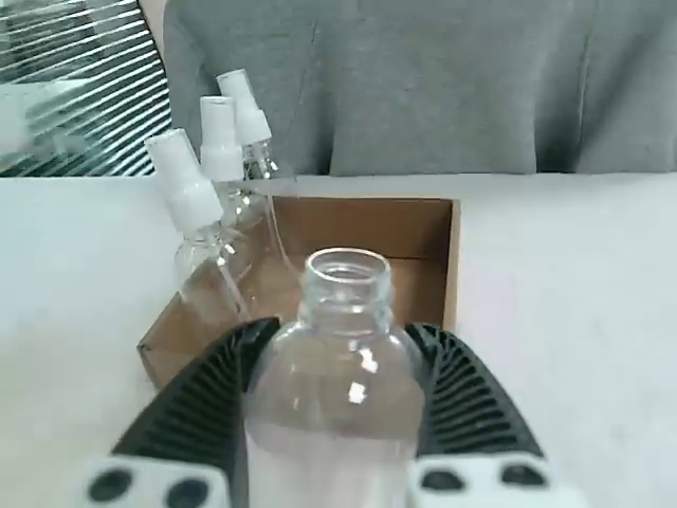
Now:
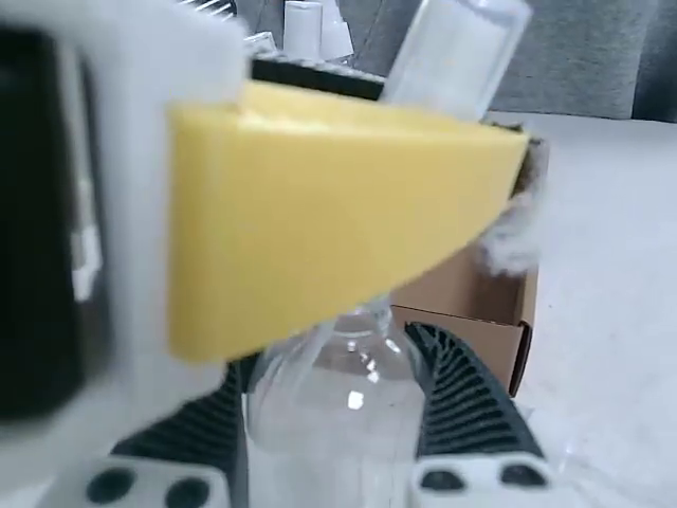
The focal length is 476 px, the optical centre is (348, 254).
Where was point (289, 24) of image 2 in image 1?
[205, 119]
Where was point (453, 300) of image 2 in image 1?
hidden
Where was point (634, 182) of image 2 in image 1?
[541, 231]
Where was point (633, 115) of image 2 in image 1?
[537, 170]
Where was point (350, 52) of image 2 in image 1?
[268, 135]
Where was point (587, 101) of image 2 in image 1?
[495, 161]
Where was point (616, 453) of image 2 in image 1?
hidden
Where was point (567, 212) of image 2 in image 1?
[484, 263]
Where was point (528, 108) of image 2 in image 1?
[445, 169]
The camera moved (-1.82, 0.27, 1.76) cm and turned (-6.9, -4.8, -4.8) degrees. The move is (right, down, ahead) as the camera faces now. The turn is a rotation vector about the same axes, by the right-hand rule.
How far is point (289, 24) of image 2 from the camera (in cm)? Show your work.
Same point in image 1: (205, 119)
Lens distortion: small
Without the rotation = (205, 119) rotated by (6.9, 4.8, 4.8) degrees = (257, 48)
Disparity in x = 257 - 289 = -32 px
Pixels from centre = 257 - 348 = -91 px
Depth = (focal length * move right - pixels from centre * move ahead) / disparity = (476 * (-1.82) - (-91) * 1.76) / (-32) = (-866.32 - (-160.16)) / (-32) = -706.16 / (-32) = 22.1 cm
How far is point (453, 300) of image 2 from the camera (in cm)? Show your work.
Same point in image 1: hidden, so can't triangulate
Depth ≈ 27.3 cm
